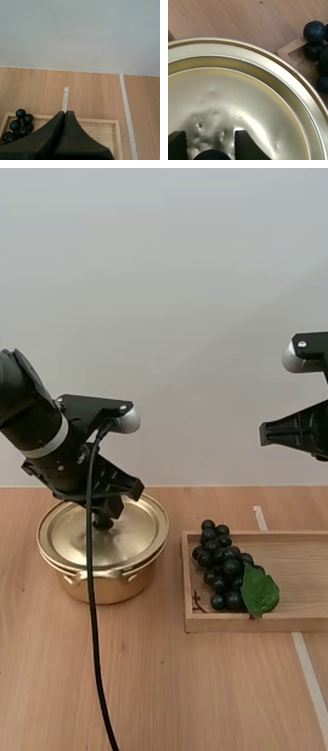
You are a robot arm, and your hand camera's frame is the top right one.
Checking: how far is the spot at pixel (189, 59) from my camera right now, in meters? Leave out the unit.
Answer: 0.145
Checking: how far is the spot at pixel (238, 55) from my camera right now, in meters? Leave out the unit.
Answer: 0.152
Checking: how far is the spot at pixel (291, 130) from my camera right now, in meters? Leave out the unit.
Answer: 0.150
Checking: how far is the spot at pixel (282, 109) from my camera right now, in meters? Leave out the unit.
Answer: 0.153
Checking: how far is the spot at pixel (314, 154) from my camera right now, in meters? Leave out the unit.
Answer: 0.150
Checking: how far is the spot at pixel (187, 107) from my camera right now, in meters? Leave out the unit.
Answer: 0.140
